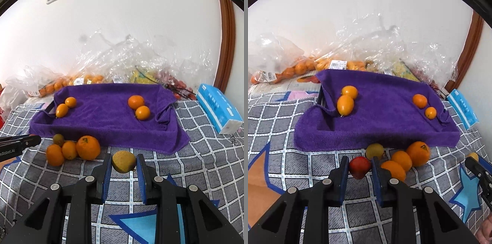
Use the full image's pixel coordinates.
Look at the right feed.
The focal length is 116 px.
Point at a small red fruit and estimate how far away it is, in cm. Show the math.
Pixel: (359, 167)
Edge pixels: (351, 159), (366, 173)
Apparent size = √((366 − 351)² + (173 − 159)²) = 21 px
Real size ≈ 2.1 cm
Depth = focal length × real size / apparent size = 116 × 2.1 / 21 = 11.6 cm
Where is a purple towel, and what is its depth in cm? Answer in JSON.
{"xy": [380, 112], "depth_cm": 24.0}
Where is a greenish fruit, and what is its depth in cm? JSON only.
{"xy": [374, 151], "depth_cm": 16.3}
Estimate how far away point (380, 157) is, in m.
0.164
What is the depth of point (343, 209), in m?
0.121
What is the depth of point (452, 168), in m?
0.183
